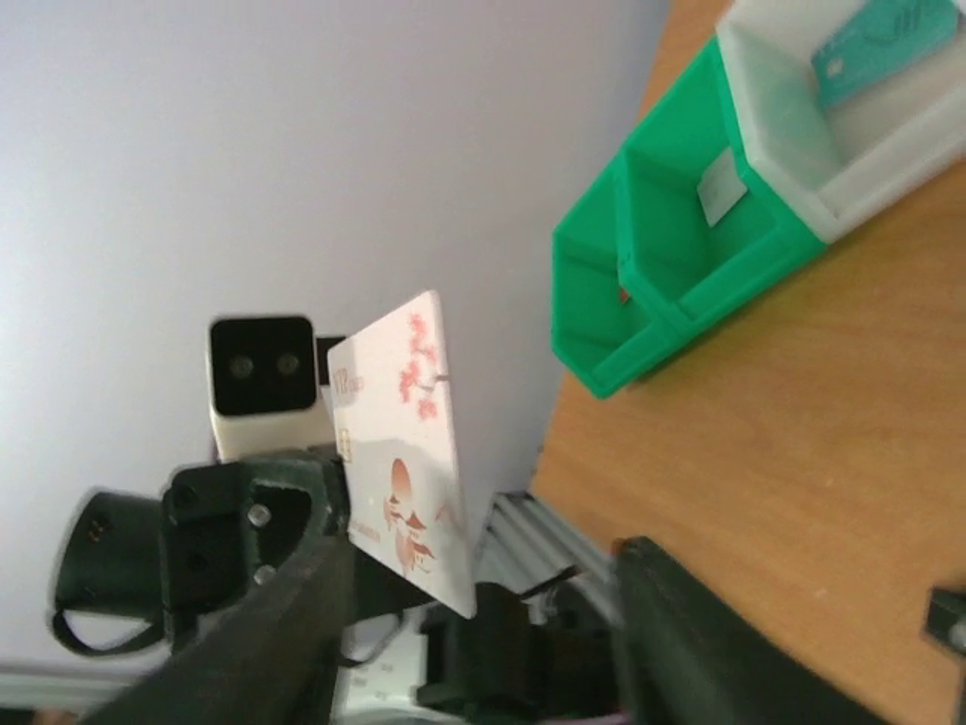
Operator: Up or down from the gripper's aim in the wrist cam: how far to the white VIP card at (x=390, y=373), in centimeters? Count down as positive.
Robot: -1.7
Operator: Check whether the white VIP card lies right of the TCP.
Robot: nope
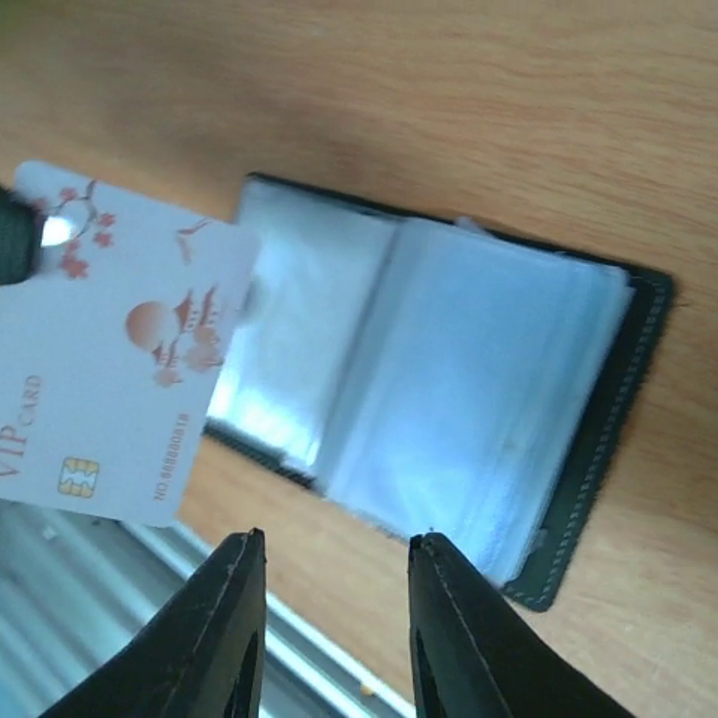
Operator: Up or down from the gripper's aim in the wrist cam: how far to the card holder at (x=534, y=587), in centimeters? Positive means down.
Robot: +6.2
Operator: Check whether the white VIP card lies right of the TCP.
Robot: nope
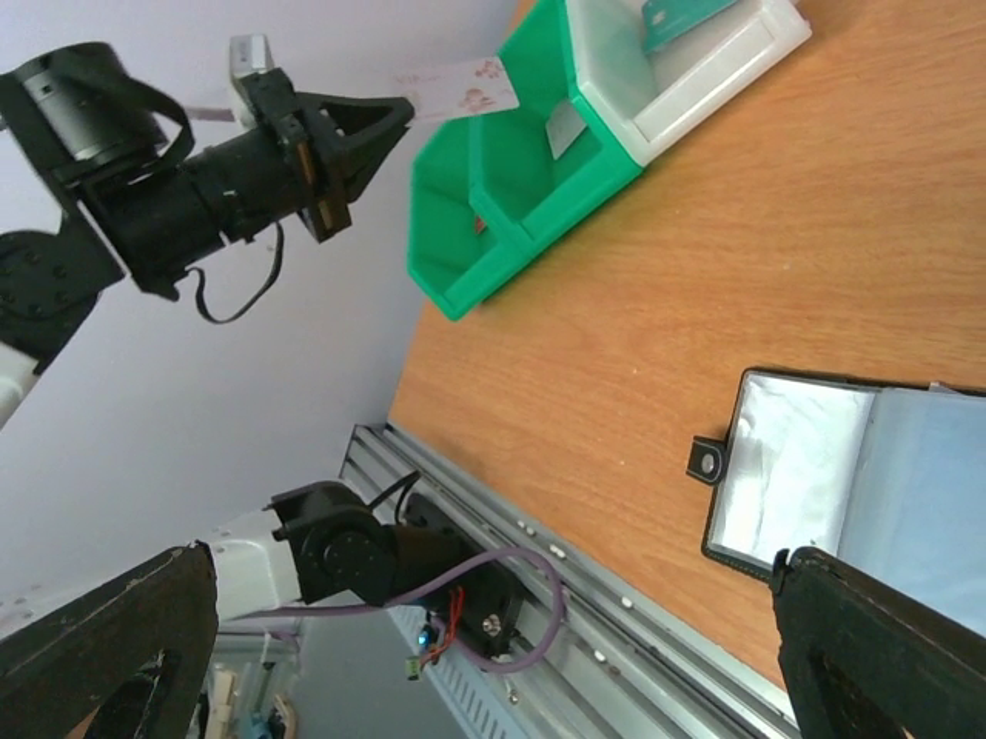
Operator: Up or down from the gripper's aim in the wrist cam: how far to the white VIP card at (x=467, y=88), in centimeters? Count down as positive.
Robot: -6.2
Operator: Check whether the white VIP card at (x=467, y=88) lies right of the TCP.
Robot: nope
